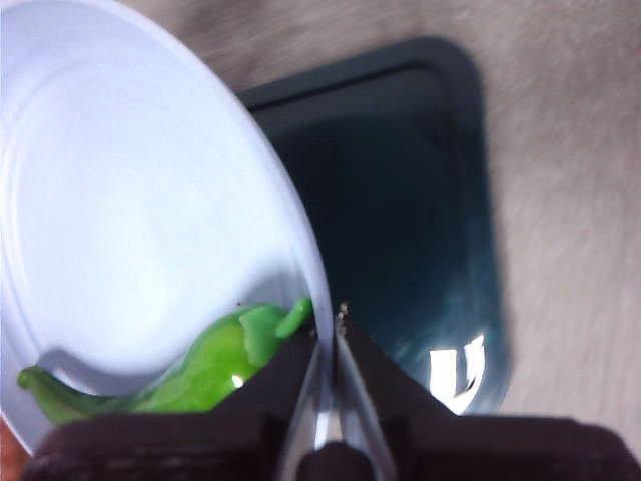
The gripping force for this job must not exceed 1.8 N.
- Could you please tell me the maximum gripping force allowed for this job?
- The maximum gripping force allowed is 1.8 N.
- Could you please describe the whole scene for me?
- A white, round dish holding a shiny green pepper is seen close up on the left, with the gripper's dark fingers at the bottom edge. Beside it is a dark tray with rounded corners, resting on a blurry greyish surface.
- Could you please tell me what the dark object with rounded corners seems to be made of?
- Probably shiny plastic
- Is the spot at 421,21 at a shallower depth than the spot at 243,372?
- No
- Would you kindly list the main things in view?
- White dish, green pepper, dark tray, gripper fingers
